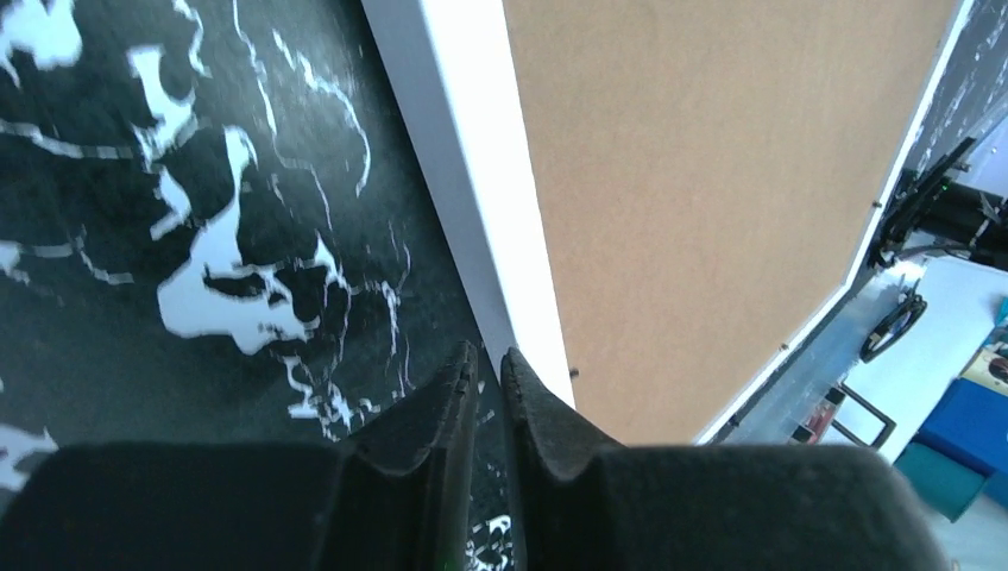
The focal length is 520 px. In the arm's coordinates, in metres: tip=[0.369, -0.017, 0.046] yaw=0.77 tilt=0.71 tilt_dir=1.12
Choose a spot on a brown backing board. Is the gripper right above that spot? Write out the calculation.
Brown backing board: pixel (719, 112)
Where the gripper would land: (432, 304)
Error right in the image ~ 0.110 m
Error up in the image ~ 0.046 m
Image right, in the arm's axes = (cos(yaw), sin(yaw)) = (cos(0.77), sin(0.77)) = (0.718, 0.696)
Image up, in the arm's axes = (-sin(yaw), cos(yaw)) = (-0.696, 0.718)
Move = error right * image right + error up * image up = 0.110 * (0.718, 0.696) + 0.046 * (-0.696, 0.718) = (0.047, 0.110) m
Target = tip + move = (0.369, -0.017) + (0.047, 0.110) = (0.416, 0.093) m
Length of the move = sqrt(0.047**2 + 0.110**2) = 0.120 m
Lined up (within 0.02 m)? 0.120 >= 0.02, so no
